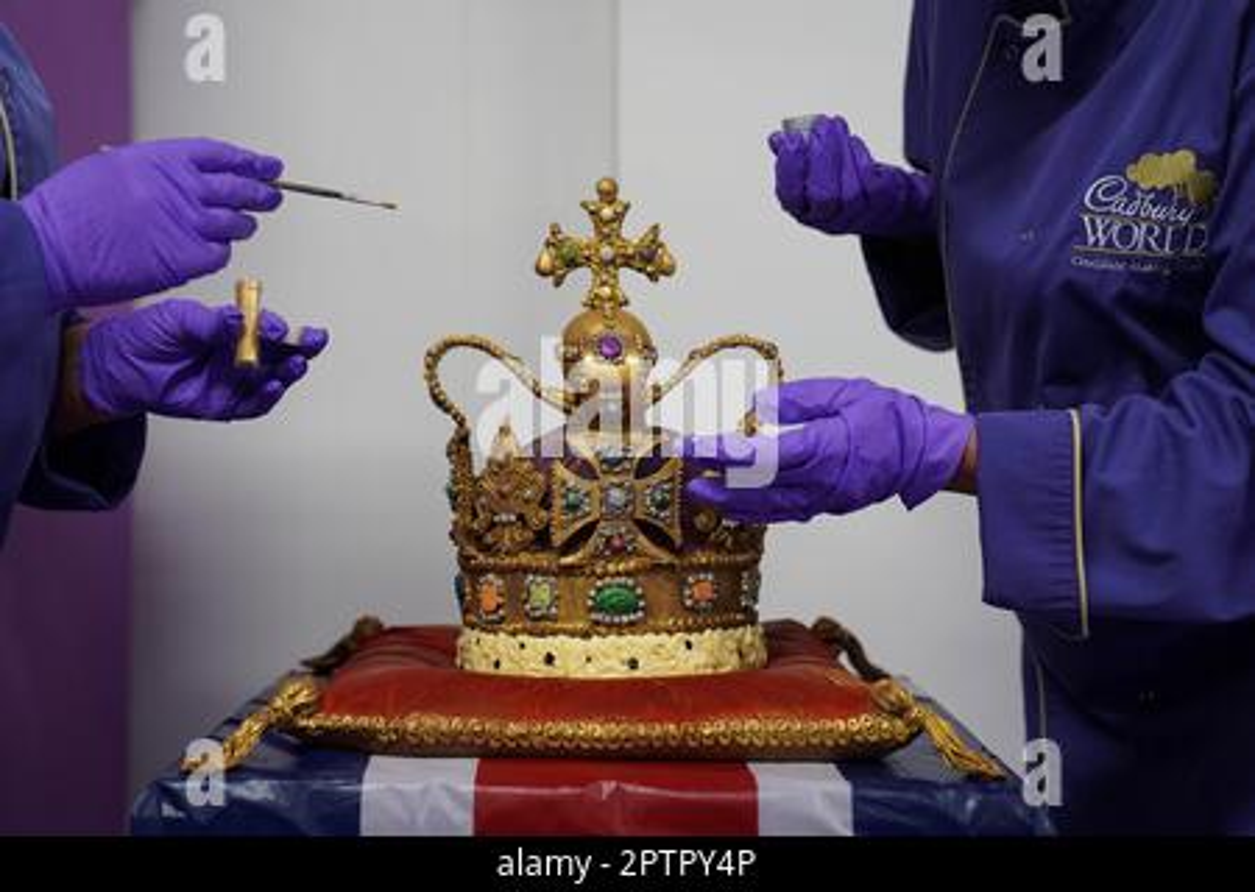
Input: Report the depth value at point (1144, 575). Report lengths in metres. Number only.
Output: 1.348
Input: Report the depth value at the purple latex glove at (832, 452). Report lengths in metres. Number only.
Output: 1.383
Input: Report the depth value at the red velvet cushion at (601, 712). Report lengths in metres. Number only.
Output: 1.539
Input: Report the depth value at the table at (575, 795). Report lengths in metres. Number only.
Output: 1.460
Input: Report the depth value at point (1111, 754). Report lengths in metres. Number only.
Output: 1.521
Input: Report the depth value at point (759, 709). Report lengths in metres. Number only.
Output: 1.538
